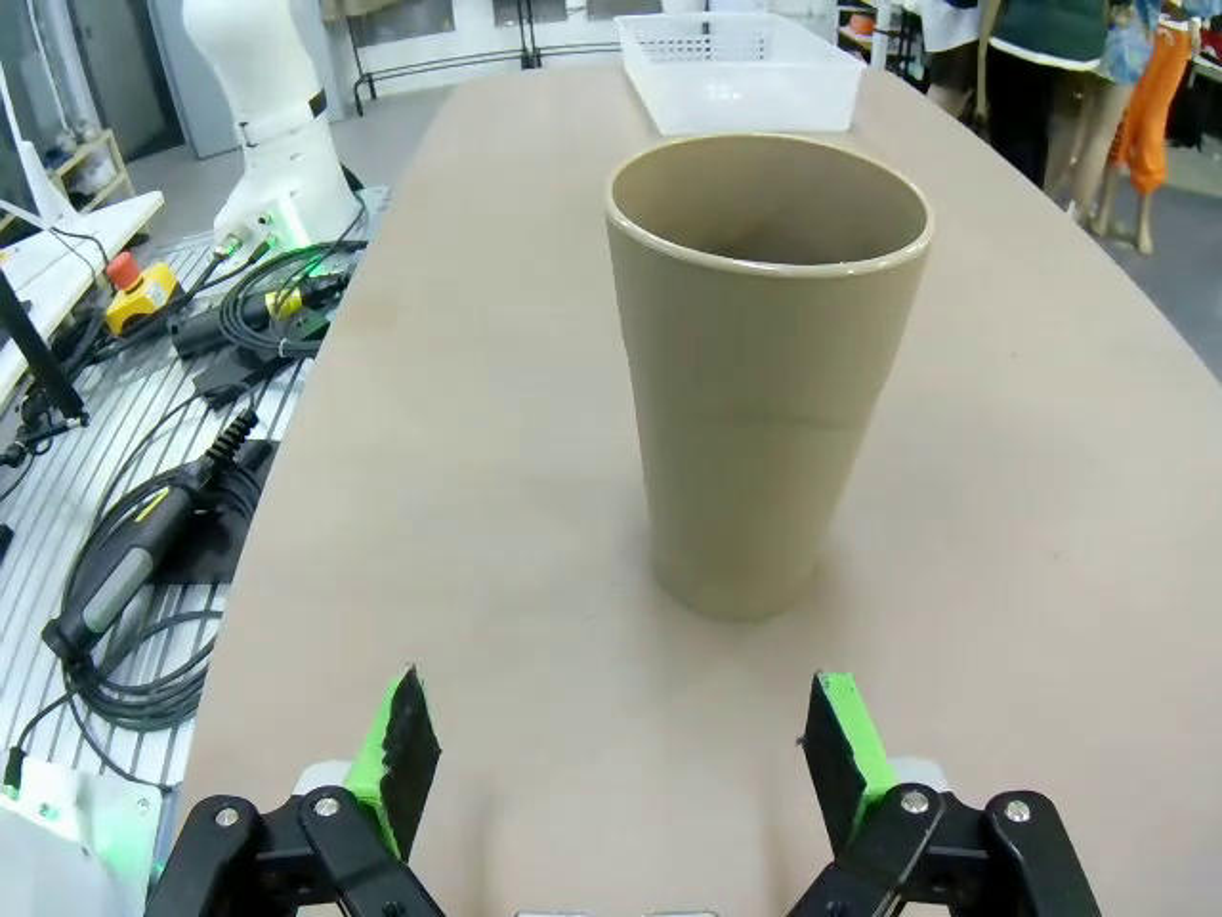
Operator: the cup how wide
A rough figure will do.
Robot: 7 centimeters.
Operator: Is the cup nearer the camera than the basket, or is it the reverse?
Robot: The cup.
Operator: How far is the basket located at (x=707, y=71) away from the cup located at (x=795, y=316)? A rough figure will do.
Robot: 52 centimeters.
